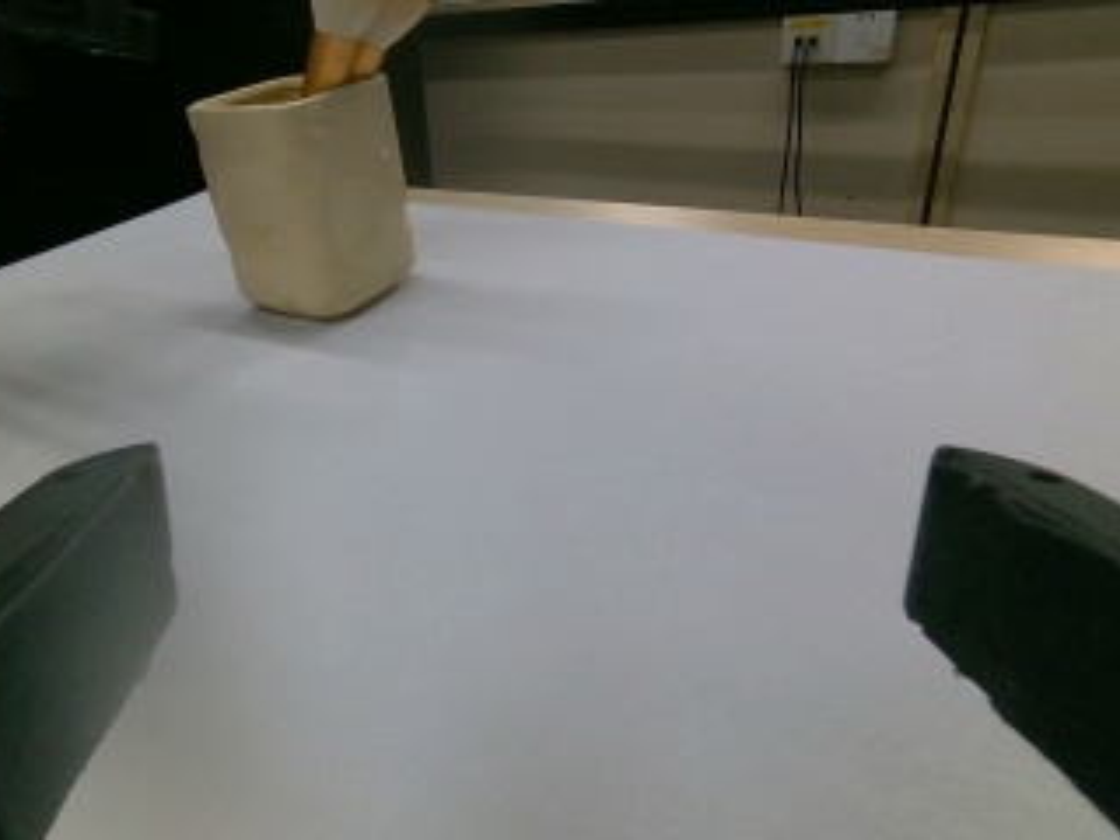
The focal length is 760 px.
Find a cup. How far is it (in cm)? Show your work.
Location: (306, 194)
Edge pixels: (217, 221), (404, 174)
Span in pixels = sqrt((404 - 217)**2 + (221 - 174)**2) = 193 px
Physical span ~ 9.8 cm
Depth = focal length * physical span / span in pixels = 760 * 9.8 / 193 = 38.6 cm
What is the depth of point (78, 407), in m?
0.348
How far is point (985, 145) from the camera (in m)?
1.224
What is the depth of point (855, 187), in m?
1.348
